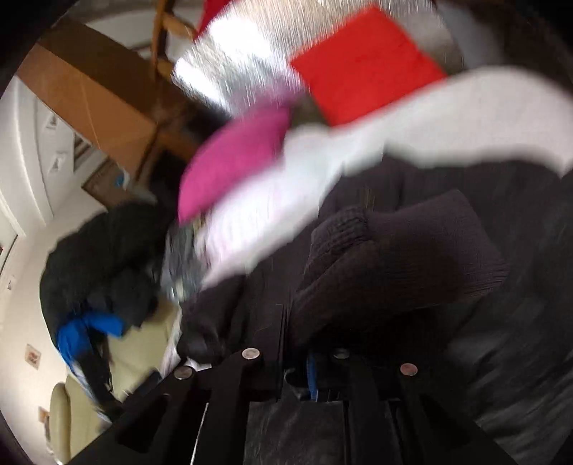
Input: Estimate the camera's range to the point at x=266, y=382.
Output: 0.068 meters.
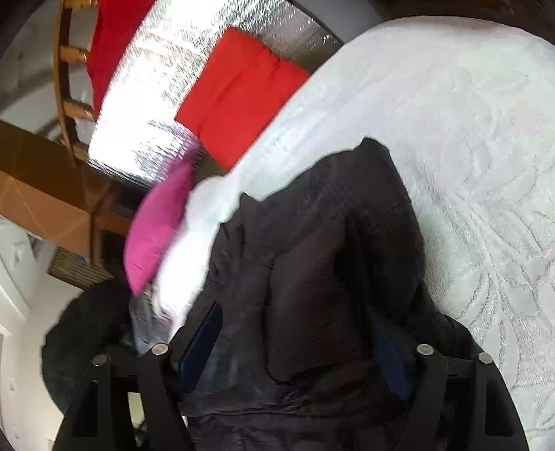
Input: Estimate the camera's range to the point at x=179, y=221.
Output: 0.614 meters.
